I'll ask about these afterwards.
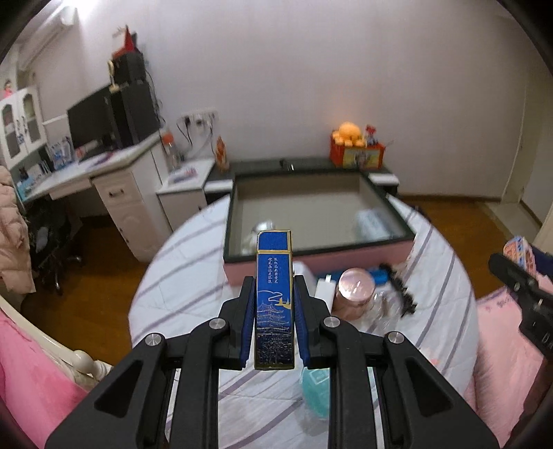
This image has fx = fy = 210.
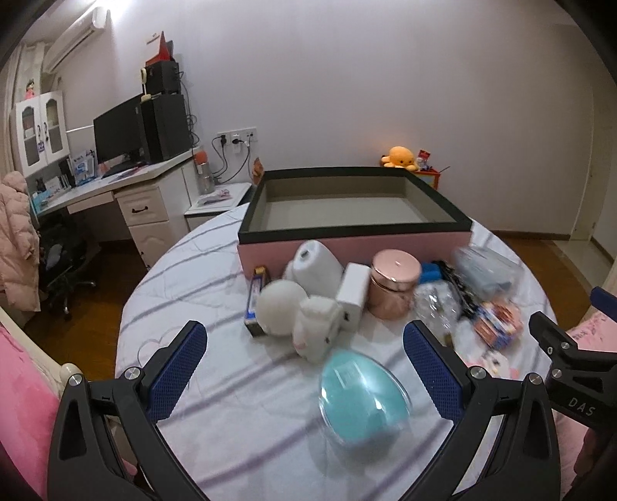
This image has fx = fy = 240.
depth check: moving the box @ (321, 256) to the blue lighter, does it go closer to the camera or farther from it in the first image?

closer

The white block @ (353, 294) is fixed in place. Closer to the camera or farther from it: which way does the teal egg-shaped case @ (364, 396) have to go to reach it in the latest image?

farther

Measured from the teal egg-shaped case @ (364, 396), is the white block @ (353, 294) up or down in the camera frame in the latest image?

up

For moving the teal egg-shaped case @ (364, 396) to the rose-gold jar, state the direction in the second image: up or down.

up

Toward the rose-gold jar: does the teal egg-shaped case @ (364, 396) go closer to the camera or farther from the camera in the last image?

farther

